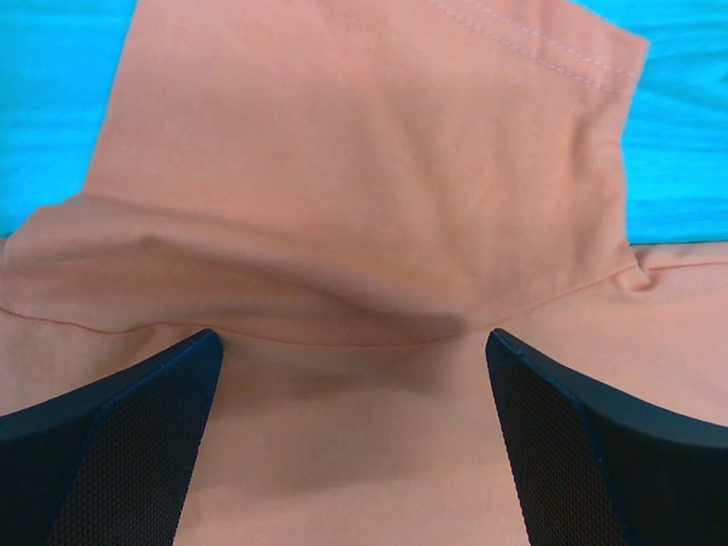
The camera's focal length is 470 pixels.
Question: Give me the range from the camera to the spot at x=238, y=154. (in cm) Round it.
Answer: 15 centimetres.

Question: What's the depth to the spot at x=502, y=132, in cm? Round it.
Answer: 16 centimetres.

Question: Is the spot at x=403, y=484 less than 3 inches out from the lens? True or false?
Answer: False.

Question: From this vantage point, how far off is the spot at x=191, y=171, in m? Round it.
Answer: 0.14 metres.

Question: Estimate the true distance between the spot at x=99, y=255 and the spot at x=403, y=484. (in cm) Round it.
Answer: 13 centimetres.

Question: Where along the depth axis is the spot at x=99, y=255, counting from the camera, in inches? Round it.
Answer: 5 inches.

